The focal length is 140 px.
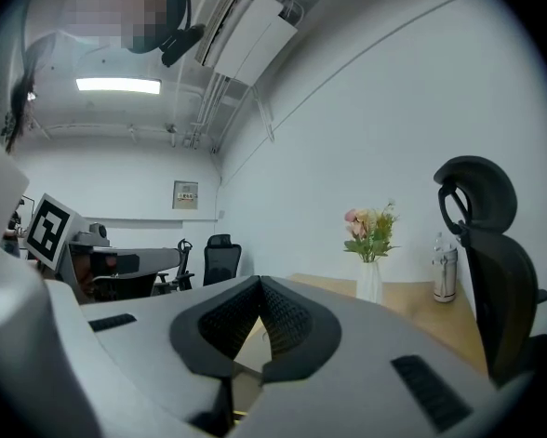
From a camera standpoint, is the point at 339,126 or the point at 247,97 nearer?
the point at 339,126

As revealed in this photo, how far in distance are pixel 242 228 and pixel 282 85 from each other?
186.5 cm

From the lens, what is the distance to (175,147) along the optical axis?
7.469ft

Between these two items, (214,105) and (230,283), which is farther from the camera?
(214,105)

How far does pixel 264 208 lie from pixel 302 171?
1.960 ft

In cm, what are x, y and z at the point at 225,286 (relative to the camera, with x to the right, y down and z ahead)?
(-3.2, 4.6, 8.7)

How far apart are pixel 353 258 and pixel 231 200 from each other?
1.96m

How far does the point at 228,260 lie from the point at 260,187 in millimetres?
941

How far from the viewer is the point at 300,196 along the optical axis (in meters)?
1.09

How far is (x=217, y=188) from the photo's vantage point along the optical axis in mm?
2721

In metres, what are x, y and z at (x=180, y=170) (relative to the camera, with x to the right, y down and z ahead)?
(-1.808, -0.934, 2.316)

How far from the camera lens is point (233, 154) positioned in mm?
2219

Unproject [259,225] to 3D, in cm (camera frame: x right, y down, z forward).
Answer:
(-16.3, 7.4, 157.9)

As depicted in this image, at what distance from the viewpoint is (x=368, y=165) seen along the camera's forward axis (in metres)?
0.67

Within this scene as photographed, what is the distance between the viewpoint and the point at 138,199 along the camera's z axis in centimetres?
180.6

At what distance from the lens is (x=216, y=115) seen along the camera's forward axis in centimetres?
200.2

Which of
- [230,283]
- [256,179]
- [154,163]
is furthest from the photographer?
[154,163]

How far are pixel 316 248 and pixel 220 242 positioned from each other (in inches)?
46.55

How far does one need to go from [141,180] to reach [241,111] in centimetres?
215.1

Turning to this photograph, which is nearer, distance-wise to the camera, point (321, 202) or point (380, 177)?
point (380, 177)

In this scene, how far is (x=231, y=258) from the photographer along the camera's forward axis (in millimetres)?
1584

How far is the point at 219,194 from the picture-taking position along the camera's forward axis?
268.2cm

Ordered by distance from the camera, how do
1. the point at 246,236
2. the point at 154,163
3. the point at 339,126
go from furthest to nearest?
the point at 154,163 → the point at 246,236 → the point at 339,126
